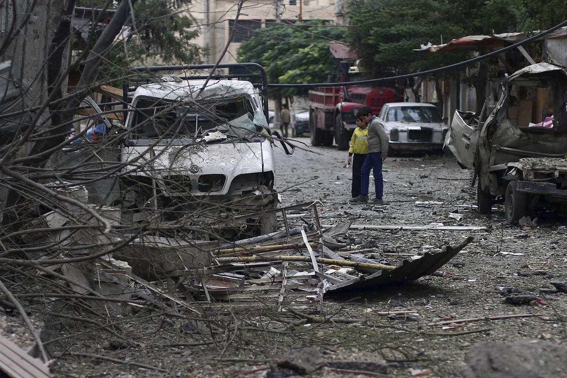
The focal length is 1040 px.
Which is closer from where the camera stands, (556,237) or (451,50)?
(556,237)

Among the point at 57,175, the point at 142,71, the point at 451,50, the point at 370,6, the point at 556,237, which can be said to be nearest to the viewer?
the point at 57,175

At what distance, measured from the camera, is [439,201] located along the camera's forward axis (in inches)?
678

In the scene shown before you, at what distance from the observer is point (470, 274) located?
968 cm

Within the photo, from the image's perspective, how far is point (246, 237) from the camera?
417 inches

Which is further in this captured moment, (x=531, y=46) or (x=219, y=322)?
(x=531, y=46)

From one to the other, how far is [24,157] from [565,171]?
8.24 metres

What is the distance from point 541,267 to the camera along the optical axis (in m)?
10.1

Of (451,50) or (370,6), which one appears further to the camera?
(370,6)

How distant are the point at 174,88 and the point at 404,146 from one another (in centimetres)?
2193

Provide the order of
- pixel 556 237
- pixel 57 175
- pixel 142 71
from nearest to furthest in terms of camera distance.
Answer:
pixel 57 175 → pixel 142 71 → pixel 556 237

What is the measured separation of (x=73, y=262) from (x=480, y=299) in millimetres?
3645

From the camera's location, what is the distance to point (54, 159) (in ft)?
24.0

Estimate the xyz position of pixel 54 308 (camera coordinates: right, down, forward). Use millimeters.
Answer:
(-1500, 784, 6798)

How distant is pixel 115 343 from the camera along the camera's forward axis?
6.66 metres

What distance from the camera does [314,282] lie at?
8.74 m

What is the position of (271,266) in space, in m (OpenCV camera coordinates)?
(-0.11, 0.69, 9.33)

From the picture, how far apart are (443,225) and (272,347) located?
23.1 feet

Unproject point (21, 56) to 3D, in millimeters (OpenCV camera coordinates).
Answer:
(-2138, -1072, 8666)

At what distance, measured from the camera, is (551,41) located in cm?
2114

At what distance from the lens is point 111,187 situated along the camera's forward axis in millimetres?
7340

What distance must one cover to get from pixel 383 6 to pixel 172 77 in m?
25.7

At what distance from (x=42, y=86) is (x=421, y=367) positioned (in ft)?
11.4
